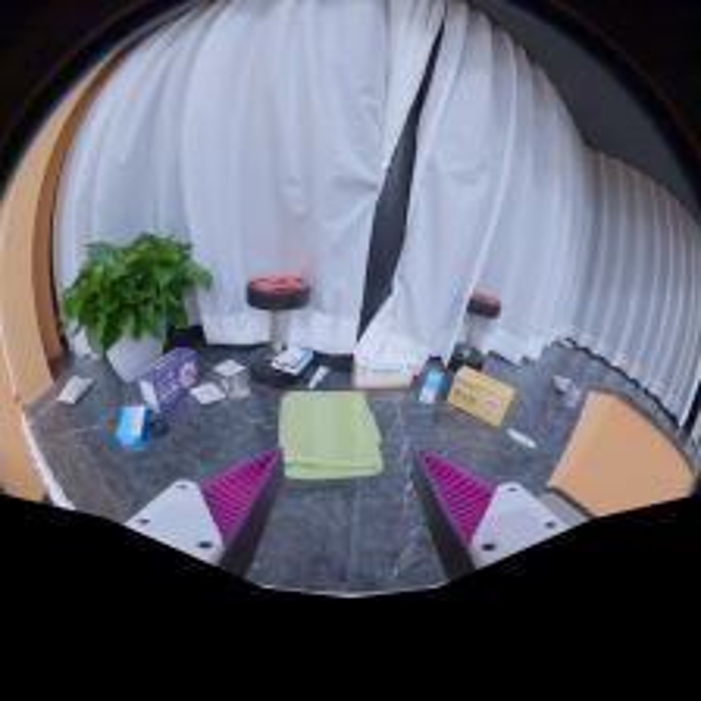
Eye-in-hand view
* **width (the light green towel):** 192mm.
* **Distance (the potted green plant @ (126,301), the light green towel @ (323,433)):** 533mm.
